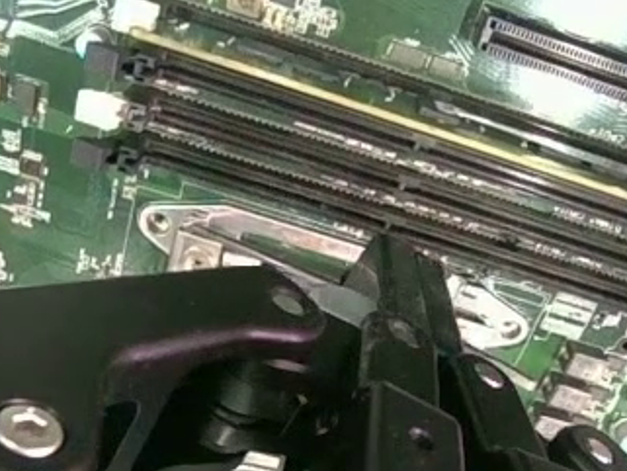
3D dist the surface at (190, 356) to the surface at (137, 8): 90 mm
the surface at (545, 143) depth: 182 mm
extra depth of the surface at (577, 235) over the surface at (372, 346): 77 mm
camera range to the surface at (608, 331): 202 mm
